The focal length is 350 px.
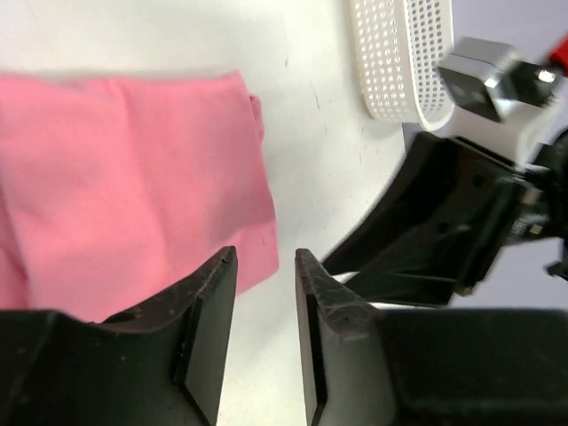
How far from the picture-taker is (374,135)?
1.859 ft

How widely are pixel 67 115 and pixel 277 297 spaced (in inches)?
10.58

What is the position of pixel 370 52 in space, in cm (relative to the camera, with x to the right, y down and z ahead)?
(13.1, -23.0, 48.6)

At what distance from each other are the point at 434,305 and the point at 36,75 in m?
0.295

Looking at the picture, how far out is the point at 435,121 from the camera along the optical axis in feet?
1.827

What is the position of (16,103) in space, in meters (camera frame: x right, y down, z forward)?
(-0.140, -0.060, 0.184)

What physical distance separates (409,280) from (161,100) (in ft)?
0.707

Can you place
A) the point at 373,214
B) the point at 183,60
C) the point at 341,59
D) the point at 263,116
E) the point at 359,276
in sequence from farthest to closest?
1. the point at 341,59
2. the point at 263,116
3. the point at 183,60
4. the point at 373,214
5. the point at 359,276

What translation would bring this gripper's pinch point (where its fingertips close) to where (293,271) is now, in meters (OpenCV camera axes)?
(0.024, 0.047, 0.260)

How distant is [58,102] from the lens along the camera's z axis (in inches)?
7.85

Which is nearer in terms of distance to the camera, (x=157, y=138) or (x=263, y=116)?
(x=157, y=138)

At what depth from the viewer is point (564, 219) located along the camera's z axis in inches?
9.86

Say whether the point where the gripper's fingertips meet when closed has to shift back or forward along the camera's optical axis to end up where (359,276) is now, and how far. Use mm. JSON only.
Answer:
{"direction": "forward", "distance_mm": 77}

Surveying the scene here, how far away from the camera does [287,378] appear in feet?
1.332

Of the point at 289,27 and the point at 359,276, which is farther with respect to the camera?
the point at 289,27

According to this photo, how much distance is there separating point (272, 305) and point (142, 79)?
0.833ft

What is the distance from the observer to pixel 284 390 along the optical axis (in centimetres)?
40.2

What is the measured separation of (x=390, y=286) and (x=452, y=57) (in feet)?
0.487

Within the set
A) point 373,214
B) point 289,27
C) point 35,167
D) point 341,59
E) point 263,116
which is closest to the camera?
point 35,167

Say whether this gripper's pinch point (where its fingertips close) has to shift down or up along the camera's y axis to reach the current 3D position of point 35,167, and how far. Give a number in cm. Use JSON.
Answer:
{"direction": "up", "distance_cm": 4.4}

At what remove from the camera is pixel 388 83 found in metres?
0.485

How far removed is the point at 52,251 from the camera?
198 mm

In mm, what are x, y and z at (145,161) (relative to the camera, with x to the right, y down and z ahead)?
(-93, -39, 246)

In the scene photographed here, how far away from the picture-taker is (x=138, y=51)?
0.255 metres

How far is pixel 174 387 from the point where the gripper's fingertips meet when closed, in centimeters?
8.8

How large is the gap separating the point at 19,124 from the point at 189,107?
0.114 meters

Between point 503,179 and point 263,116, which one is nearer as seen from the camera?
point 503,179
